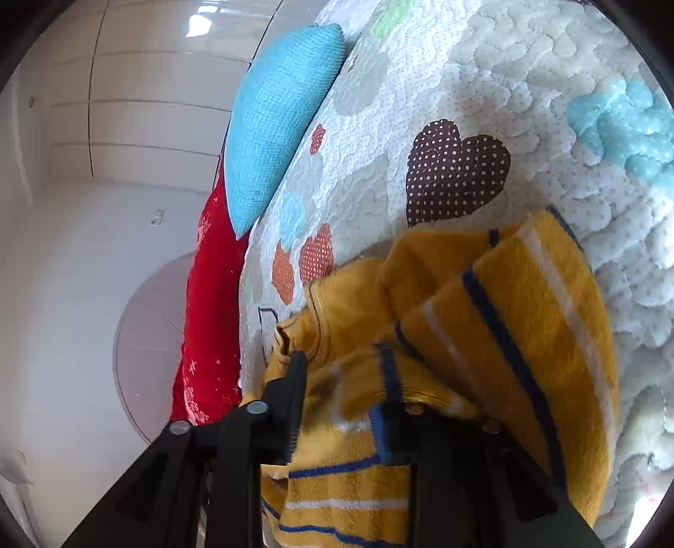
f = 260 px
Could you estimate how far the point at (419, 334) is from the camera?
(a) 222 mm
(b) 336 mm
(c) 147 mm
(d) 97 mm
(d) 97 mm
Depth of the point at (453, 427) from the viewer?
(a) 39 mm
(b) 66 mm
(b) 66 mm
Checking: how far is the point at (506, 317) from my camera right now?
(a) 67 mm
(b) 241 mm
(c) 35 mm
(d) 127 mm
(a) 67 mm
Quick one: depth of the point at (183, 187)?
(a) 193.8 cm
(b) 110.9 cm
(a) 193.8 cm
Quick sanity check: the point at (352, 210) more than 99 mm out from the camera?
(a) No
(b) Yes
(b) Yes
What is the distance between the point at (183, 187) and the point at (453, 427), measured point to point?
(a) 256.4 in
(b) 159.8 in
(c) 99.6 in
(c) 99.6 in
